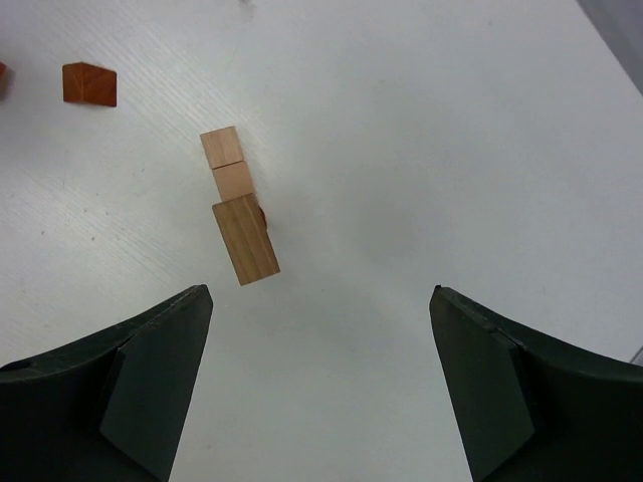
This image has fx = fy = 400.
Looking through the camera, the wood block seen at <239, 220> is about 10.6 inches away.
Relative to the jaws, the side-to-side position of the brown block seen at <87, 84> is 7.3 inches to the left.
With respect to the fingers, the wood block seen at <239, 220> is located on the left.
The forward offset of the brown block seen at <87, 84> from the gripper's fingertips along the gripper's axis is 8.4 inches.
